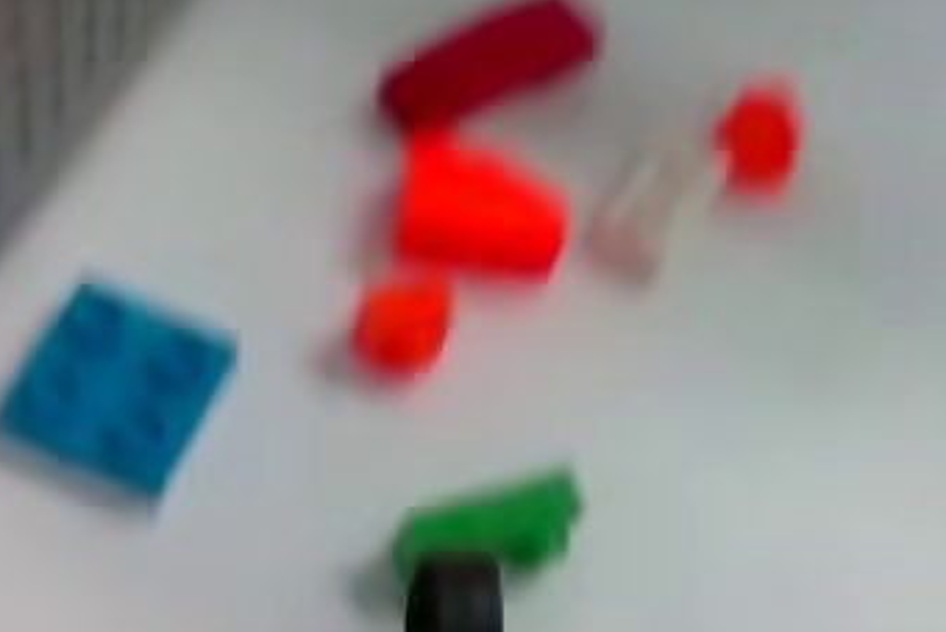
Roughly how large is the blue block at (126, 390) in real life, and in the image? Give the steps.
True size ≈ 3.1 cm
Edges: (37, 350), (200, 424)
Size in pixels = sqrt((200 - 37)^2 + (424 - 350)^2) = 179 px
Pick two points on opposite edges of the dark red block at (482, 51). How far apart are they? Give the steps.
True size ≈ 1.8 cm
Edges: (468, 22), (505, 97)
Size in pixels = sqrt((505 - 468)^2 + (97 - 22)^2) = 84 px
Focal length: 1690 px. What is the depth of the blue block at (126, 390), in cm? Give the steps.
Distance from the camera = focal length * true size / size in pixels = 1690 * 3.1 / 179 = 29.3 cm
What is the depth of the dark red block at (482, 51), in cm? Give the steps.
Distance from the camera = focal length * true size / size in pixels = 1690 * 1.8 / 84 = 36.2 cm
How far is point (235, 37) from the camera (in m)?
0.359
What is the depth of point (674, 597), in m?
0.311
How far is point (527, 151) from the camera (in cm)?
35.9
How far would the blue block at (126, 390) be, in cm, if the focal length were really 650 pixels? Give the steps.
Distance from the camera = focal length * true size / size in pixels = 650 * 3.1 / 179 = 11.3 cm
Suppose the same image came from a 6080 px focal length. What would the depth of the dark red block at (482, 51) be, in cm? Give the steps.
Distance from the camera = focal length * true size / size in pixels = 6080 * 1.8 / 84 = 130.3 cm
